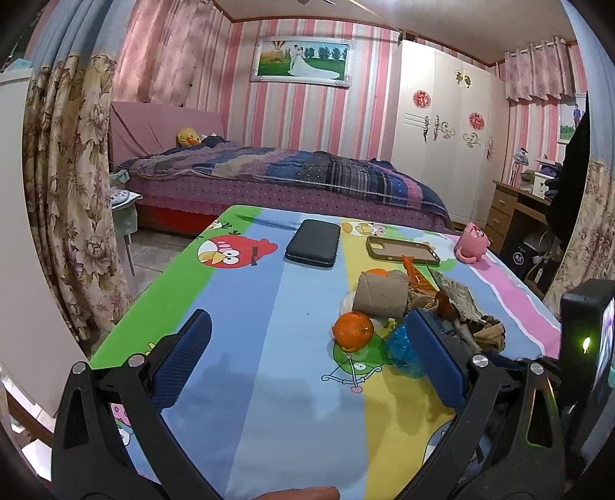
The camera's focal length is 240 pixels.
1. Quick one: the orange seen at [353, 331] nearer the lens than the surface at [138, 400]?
no
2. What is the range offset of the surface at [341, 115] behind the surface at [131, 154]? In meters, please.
1.36
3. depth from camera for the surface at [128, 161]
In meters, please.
1.27
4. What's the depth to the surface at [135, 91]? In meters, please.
1.29
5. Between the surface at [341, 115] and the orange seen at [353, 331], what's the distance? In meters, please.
3.13
